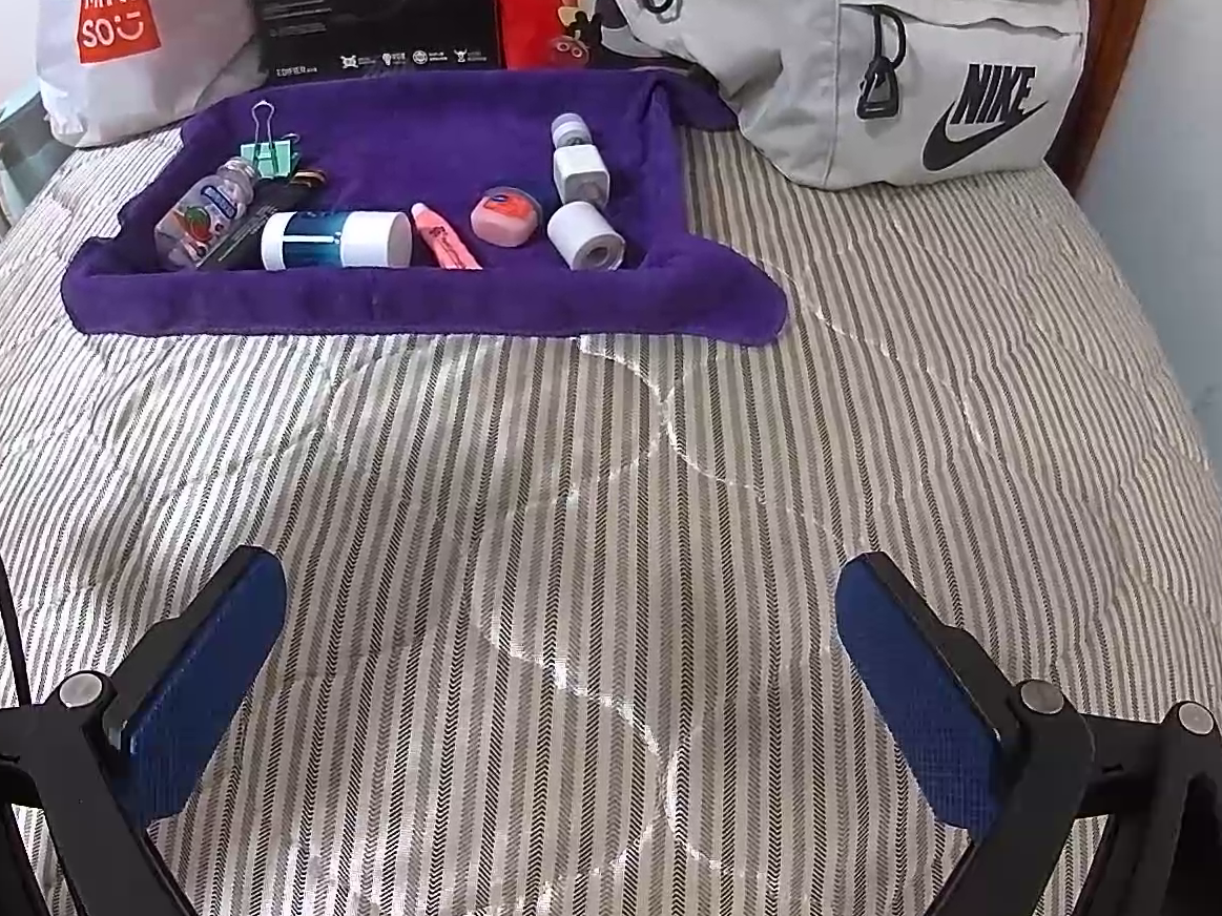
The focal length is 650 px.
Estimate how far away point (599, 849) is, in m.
0.167
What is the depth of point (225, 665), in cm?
8.2
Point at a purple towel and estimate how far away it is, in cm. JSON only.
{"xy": [425, 305], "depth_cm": 29.3}
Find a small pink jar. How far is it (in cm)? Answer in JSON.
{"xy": [505, 215], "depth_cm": 33.0}
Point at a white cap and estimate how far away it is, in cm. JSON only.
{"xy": [584, 236], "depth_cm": 30.4}
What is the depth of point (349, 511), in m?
0.250
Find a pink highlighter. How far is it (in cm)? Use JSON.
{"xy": [446, 236], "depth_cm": 33.0}
